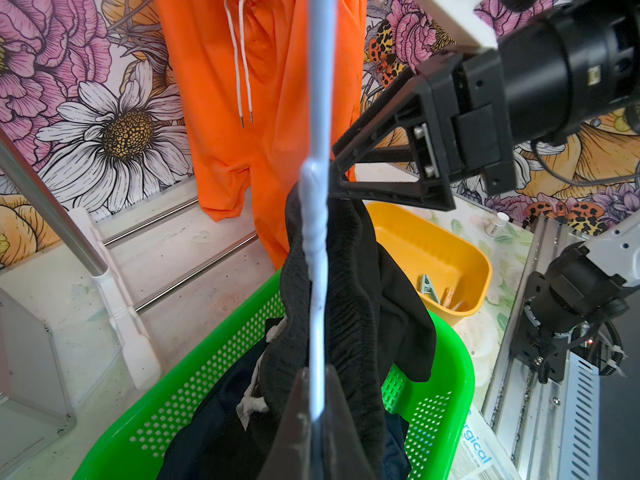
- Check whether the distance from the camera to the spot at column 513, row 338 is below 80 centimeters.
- Yes.
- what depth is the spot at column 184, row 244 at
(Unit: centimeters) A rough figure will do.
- The depth is 53 centimeters.
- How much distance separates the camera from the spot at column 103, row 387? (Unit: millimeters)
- About 360 millimeters from the camera.
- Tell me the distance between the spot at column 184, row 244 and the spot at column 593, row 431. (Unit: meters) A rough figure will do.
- About 0.69 meters, straight-line.
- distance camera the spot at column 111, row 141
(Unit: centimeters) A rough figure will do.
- Looks like 52 centimeters.
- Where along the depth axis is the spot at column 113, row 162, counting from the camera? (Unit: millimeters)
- Around 537 millimeters.
